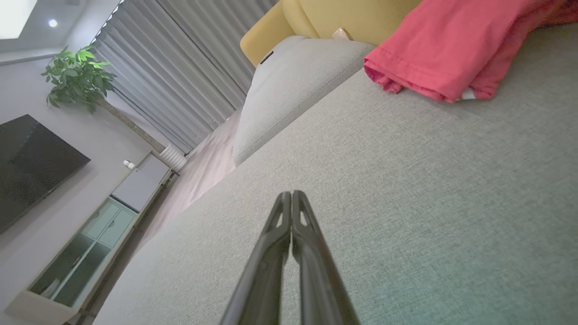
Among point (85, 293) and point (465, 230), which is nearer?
point (465, 230)

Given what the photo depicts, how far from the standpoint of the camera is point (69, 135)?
2.536m

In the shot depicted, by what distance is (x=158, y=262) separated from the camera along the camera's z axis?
394 millimetres

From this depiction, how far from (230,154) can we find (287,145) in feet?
6.214

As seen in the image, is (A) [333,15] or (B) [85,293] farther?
(B) [85,293]

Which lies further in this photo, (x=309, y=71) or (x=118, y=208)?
(x=118, y=208)

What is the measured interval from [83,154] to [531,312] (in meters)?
3.454

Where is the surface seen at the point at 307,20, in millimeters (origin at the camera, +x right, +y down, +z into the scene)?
(118, -1070, 1461)

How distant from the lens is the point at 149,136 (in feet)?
10.993

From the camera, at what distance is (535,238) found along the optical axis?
0.110m

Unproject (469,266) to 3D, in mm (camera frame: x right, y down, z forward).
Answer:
(101, 49, 121)

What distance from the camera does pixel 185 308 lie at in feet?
0.829

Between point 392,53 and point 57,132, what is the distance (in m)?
3.553

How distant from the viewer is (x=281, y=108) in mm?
670

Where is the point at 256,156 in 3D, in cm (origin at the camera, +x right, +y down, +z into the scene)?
(-6.3, -4.5, 42.5)

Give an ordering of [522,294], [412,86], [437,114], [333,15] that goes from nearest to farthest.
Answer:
1. [522,294]
2. [437,114]
3. [412,86]
4. [333,15]

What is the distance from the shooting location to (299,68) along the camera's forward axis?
2.584 ft

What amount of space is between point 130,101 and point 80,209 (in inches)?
87.50

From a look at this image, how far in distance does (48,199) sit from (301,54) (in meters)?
2.691

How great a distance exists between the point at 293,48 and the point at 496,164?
143.6 cm

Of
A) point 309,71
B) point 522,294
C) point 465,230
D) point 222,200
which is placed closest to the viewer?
point 522,294

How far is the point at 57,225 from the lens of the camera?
197.3 centimetres

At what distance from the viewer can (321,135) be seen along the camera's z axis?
300 millimetres
